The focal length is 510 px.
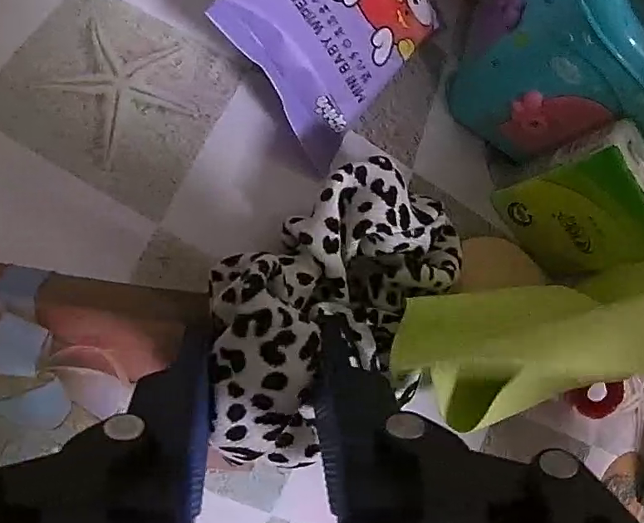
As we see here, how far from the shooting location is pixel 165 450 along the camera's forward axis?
0.254ft

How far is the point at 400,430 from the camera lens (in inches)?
3.28

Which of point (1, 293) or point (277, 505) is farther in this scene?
point (277, 505)

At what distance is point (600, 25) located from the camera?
0.118 meters

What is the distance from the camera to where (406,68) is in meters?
0.186

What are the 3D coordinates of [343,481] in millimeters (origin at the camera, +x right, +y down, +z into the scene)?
(4, 35, 77)

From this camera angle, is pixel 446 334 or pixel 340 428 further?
pixel 446 334

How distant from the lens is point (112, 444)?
0.245 feet

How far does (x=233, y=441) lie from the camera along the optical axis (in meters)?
0.110

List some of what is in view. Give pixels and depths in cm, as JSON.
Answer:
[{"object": "leopard-print scrunchie", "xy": [341, 245], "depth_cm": 13.1}, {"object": "green tissue pack", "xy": [591, 212], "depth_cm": 15.6}]

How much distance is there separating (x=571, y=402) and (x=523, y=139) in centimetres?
11.0

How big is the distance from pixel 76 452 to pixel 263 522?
82mm

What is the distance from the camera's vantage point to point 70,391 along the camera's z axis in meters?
0.121

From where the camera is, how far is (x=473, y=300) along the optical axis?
12.5 cm

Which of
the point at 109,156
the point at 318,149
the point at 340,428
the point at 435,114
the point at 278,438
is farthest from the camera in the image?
the point at 435,114

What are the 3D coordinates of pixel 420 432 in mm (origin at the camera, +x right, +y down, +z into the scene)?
(17, 29, 83)

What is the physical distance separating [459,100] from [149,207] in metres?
0.121
